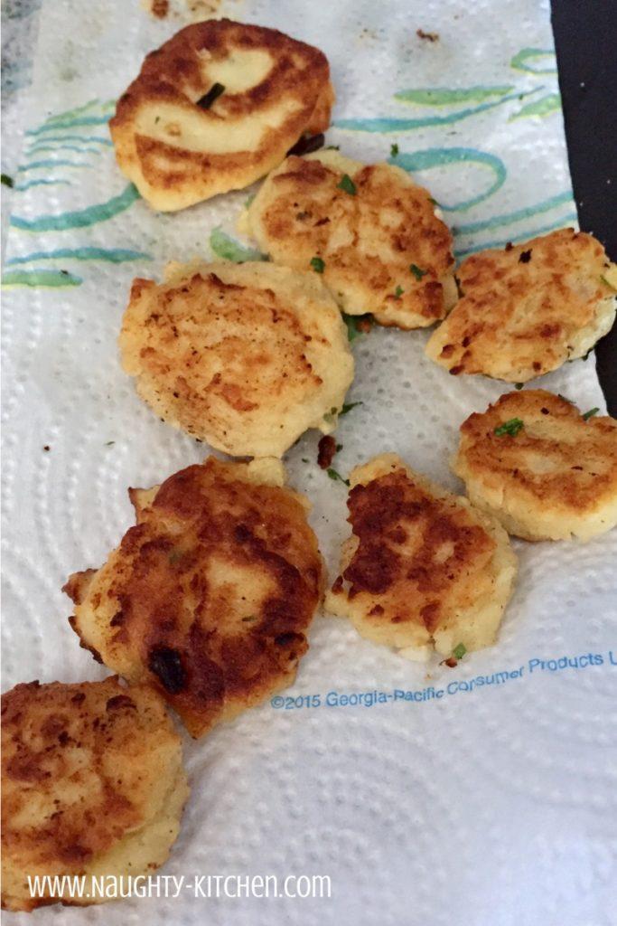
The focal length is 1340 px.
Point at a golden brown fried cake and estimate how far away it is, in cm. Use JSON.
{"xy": [206, 590], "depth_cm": 34.1}
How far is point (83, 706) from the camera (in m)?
0.33
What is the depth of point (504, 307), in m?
0.38
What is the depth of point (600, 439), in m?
0.36
